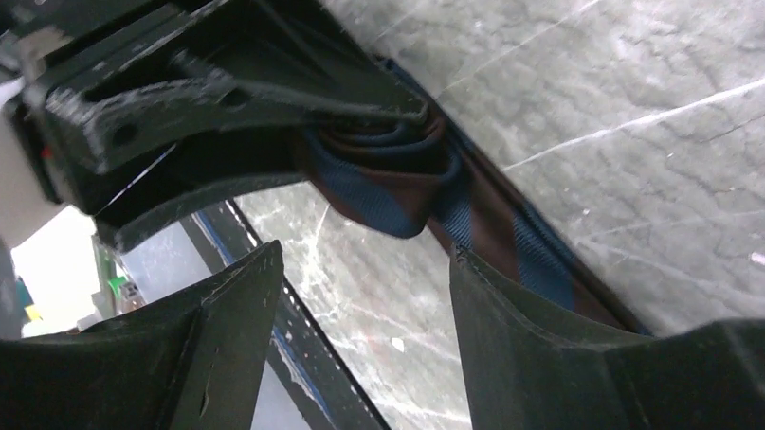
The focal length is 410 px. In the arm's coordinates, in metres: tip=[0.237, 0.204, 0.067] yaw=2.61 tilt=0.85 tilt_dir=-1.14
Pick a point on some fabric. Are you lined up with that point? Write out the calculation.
Fabric: at (404, 176)
Spot straight below the gripper: (418, 223)
Gap right in the image ≈ -0.002 m
Gap up in the image ≈ 0.022 m
Image right, in the arm's axes = (cos(yaw), sin(yaw)) = (cos(2.61), sin(2.61)) = (-0.862, 0.507)
Image up, in the arm's axes = (-sin(yaw), cos(yaw)) = (-0.507, -0.862)
Move = gap right × image right + gap up × image up = -0.002 × (-0.862, 0.507) + 0.022 × (-0.507, -0.862) = (-0.009, -0.020) m
Target = tip + move = (0.237, 0.204) + (-0.009, -0.020) = (0.228, 0.184) m
Distance to move = √((-0.009)² + (-0.020)²) = 0.022 m
Lined up (within 0.02 m)? 0.022 ≥ 0.02, so no
